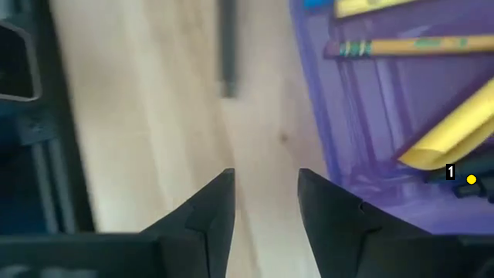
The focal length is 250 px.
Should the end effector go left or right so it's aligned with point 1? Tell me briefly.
Relative to the end effector, point 1 falls on the right.

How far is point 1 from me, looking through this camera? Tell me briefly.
The camera sees point 1 at a depth of 10.9 centimeters.

